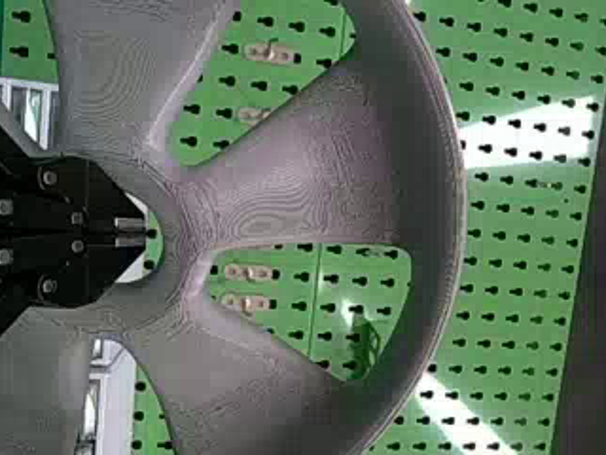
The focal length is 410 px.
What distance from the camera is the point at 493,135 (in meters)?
0.708

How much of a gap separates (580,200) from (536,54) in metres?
0.275

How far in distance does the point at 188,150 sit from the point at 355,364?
45.3 cm

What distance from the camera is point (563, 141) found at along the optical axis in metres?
0.727

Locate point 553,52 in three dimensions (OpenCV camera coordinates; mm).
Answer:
(442, -308, 710)

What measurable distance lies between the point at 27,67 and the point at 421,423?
86.6cm

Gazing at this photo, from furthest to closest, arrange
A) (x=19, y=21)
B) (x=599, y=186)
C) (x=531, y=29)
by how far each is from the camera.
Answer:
(x=599, y=186)
(x=531, y=29)
(x=19, y=21)

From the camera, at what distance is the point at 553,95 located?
71.7 cm

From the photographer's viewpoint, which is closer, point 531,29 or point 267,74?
point 267,74

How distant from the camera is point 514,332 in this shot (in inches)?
29.30

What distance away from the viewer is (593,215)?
82.2 cm

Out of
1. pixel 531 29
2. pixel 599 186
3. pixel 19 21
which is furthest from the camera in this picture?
pixel 599 186

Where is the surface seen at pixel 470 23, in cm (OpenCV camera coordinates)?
(28.3, -34.4, 68.5)

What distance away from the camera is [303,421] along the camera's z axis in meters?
0.202

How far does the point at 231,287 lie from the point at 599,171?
29.91 inches

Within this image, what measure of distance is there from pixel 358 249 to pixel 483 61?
1.267 feet

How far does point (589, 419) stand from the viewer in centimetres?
86.6

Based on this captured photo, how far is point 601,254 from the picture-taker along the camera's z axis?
0.835 metres

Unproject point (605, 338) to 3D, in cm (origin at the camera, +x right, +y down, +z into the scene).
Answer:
(64.5, 23.7, 85.5)

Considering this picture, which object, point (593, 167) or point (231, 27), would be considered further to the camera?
point (593, 167)

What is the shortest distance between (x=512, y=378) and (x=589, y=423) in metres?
0.295

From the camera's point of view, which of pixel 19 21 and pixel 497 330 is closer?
pixel 19 21

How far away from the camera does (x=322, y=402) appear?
20.4 centimetres
